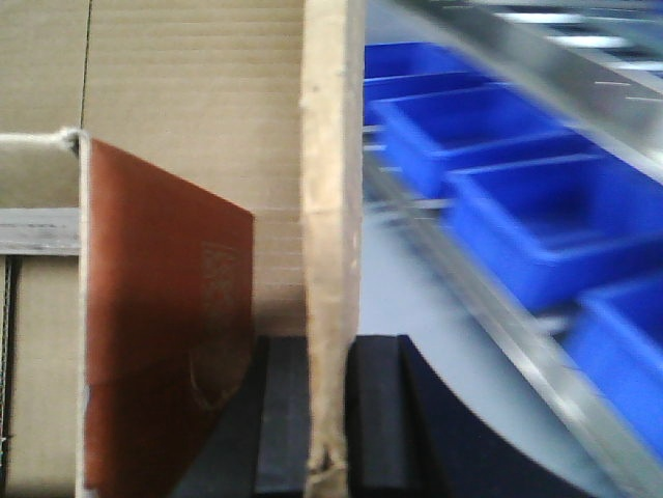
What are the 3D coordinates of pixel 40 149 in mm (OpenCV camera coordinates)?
(-77, -21, 134)

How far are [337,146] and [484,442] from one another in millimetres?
52

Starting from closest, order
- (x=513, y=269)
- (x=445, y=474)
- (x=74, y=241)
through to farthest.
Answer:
(x=445, y=474) < (x=74, y=241) < (x=513, y=269)

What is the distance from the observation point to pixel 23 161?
14.3cm

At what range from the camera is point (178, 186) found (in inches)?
6.24

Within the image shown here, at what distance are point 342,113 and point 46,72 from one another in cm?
28.7

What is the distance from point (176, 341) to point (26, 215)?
91mm

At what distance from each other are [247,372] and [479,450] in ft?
0.141

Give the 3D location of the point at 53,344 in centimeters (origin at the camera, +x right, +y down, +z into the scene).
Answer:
(-15.0, 6.1, 27.5)

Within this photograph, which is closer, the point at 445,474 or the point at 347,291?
the point at 445,474

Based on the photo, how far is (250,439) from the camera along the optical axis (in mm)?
78

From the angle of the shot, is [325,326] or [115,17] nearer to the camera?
[325,326]

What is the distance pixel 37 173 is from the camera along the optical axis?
15.1 cm

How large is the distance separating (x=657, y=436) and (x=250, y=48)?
869mm

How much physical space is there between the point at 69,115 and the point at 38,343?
133 mm

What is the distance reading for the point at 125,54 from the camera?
301 millimetres

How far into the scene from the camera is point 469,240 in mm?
1051

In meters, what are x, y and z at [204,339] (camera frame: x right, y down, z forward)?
(-0.046, 0.039, 0.182)

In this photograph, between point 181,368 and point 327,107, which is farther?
point 181,368

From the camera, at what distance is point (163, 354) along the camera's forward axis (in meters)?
0.147

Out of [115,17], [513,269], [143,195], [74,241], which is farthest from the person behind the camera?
[513,269]

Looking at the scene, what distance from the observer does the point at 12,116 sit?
11.95 inches

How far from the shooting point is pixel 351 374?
0.093 meters
